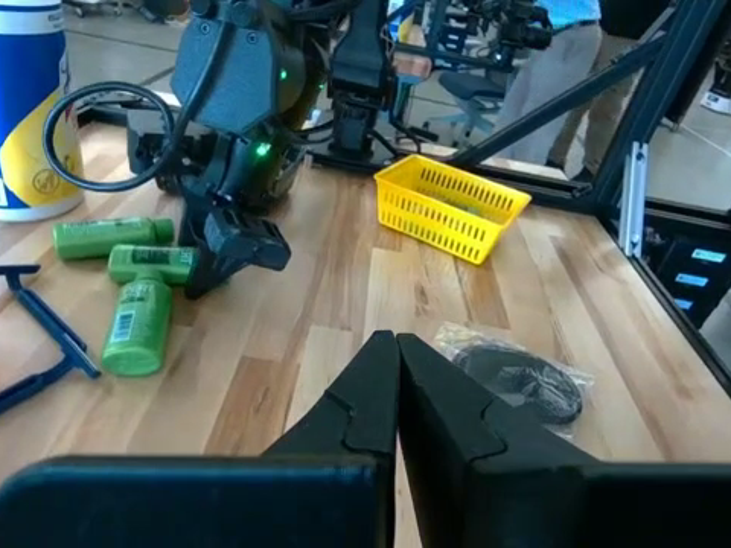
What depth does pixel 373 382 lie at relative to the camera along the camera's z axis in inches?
3.12

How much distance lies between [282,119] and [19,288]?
0.237 m

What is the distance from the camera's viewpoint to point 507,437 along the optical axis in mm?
63

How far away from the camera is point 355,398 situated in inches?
2.88

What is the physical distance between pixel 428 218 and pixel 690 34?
0.375m

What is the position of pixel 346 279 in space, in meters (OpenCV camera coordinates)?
(-0.019, 0.005, 0.468)

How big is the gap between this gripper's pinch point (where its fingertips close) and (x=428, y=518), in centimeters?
3.7

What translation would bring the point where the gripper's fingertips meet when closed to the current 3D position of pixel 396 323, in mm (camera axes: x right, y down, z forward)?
(20, 23, 316)

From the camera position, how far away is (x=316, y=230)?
0.534 metres

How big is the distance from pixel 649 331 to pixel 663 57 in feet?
1.109

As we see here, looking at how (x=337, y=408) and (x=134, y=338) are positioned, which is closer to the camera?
(x=337, y=408)

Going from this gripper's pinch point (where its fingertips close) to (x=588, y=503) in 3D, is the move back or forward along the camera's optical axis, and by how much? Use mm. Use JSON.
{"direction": "back", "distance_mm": 74}

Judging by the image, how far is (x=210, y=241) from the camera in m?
0.326

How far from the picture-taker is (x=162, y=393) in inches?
12.46

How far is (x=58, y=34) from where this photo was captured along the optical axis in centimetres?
40.3

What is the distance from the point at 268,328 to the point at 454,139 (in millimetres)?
3616

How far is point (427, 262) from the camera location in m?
0.521

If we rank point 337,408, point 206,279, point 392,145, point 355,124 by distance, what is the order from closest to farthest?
point 337,408 → point 206,279 → point 355,124 → point 392,145

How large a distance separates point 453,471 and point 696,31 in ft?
2.274

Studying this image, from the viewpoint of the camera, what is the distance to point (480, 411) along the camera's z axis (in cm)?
7.0

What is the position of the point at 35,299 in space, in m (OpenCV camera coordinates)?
(-0.244, 0.019, 0.354)

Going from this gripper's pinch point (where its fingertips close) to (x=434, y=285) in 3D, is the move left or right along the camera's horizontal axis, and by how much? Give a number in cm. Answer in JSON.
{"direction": "right", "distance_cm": 6.1}

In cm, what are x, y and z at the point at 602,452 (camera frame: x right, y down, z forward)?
(16.4, 12.4, 34.5)

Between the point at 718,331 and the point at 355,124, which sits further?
the point at 718,331

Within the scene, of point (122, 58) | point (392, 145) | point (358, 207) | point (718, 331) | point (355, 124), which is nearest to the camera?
point (358, 207)

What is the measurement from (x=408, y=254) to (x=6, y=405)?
369 mm

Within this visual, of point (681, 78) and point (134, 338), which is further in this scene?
point (681, 78)
